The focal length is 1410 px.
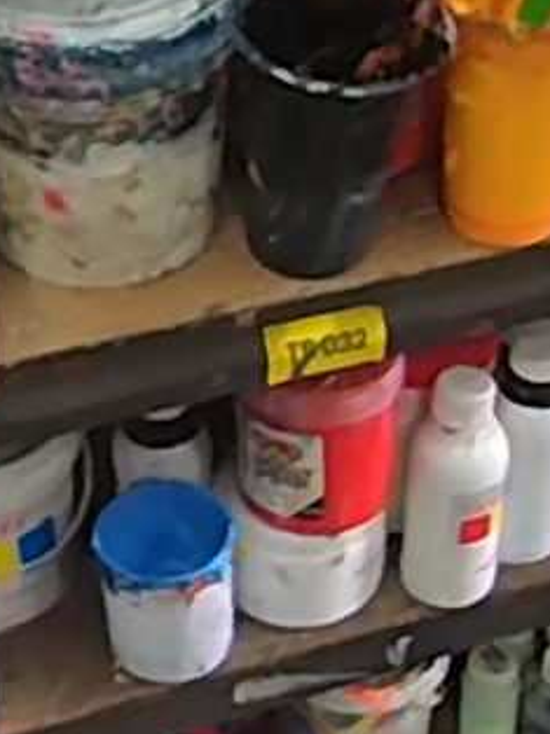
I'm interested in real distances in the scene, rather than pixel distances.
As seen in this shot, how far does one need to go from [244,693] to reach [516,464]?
0.207 m

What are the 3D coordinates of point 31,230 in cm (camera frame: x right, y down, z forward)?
(-10.5, -5.8, 61.7)

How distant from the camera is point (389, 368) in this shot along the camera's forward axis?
2.360ft

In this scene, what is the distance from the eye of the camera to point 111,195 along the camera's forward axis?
0.606 meters

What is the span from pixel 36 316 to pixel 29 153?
7.2cm

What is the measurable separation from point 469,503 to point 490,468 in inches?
0.90

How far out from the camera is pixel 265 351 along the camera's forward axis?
656 mm

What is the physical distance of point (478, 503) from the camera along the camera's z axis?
0.790 metres

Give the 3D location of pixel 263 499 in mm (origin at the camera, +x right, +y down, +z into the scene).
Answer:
(-6, 72, 772)

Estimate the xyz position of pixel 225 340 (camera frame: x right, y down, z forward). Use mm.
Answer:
(-22, -11, 630)

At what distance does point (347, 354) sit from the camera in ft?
2.187

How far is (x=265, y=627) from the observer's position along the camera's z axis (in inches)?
31.71

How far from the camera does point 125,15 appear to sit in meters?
0.560

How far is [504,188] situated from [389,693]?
1.287ft

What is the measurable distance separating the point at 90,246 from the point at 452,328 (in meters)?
0.177

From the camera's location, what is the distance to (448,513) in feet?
2.607

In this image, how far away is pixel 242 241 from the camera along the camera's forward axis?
66.5 centimetres
